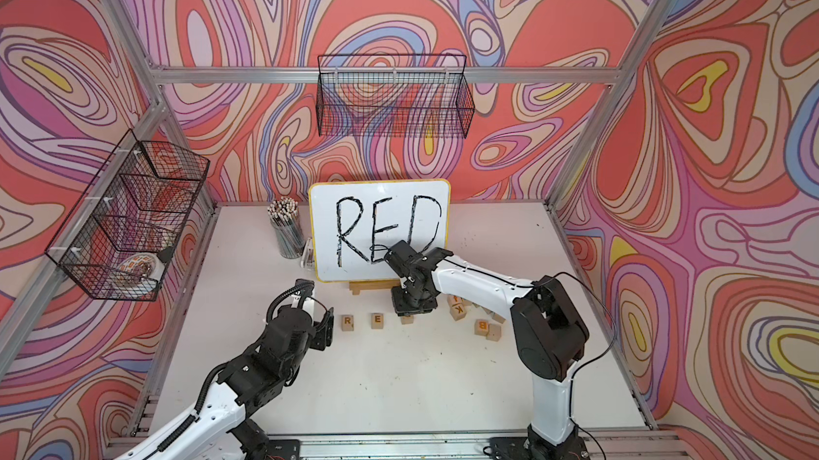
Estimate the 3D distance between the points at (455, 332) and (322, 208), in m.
0.470
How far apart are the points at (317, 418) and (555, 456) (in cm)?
48.5
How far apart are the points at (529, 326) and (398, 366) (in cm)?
45.3
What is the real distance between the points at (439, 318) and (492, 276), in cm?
39.1
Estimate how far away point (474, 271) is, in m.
0.616
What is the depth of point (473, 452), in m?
0.778
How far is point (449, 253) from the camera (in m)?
0.688
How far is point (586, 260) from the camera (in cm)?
108.9
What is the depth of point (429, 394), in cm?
83.7
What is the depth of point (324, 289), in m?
0.963
